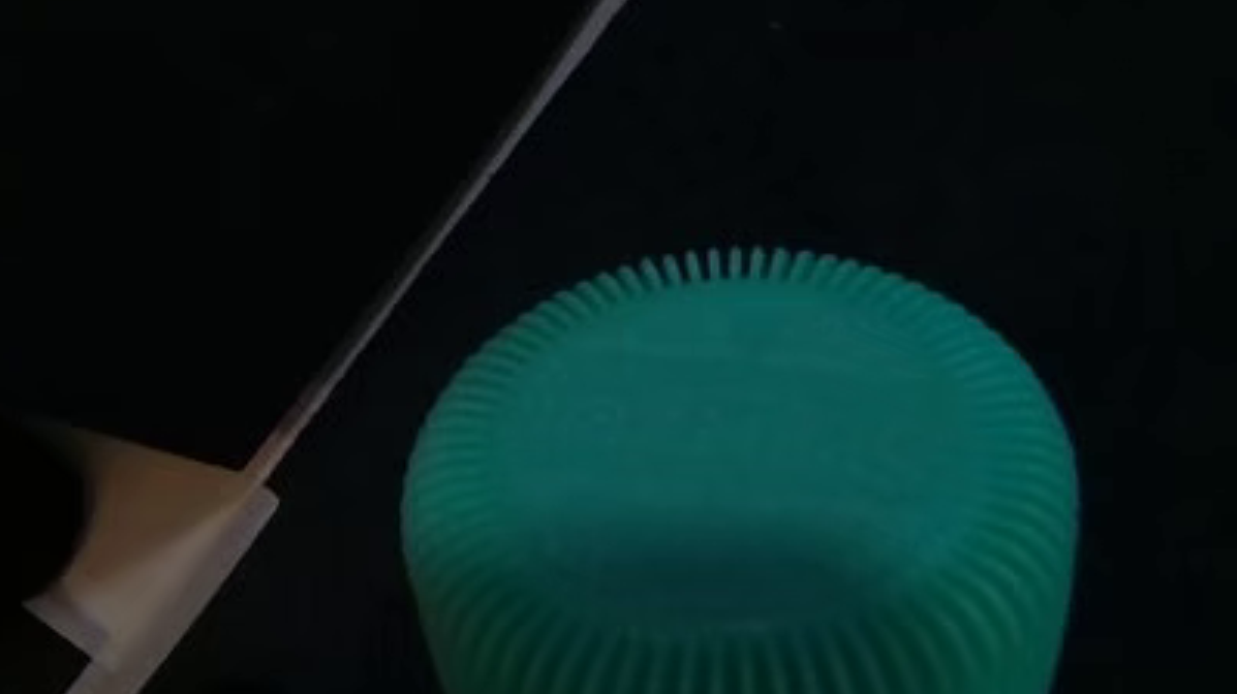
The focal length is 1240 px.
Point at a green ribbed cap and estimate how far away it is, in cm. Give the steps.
Position in the image: (745, 503)
Edge pixels: (413, 580), (1068, 580)
Size in pixels = 1068 - 413 = 655 px
True size: about 3.5 cm
Depth = focal length * true size / size in pixels = 1240 * 3.5 / 655 = 6.6 cm
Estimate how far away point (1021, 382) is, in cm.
7.3
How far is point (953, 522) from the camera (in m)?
0.064
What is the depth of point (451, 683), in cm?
6.8
